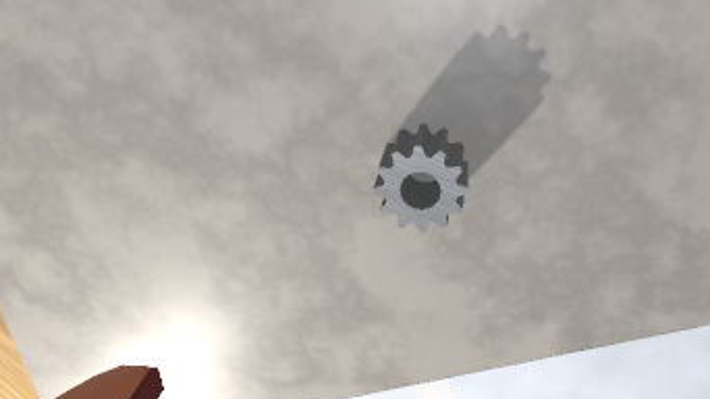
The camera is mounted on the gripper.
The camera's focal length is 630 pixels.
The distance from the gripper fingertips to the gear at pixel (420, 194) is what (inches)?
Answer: Close to 4.2 inches.
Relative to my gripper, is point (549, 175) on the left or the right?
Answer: Right for point (549, 175).
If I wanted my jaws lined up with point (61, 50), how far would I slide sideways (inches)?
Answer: Something like 5.1 inches left.
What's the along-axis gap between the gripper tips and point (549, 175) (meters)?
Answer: Close to 0.115 meters.
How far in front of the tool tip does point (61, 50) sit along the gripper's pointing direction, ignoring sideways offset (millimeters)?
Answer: I'd say 118 millimeters.
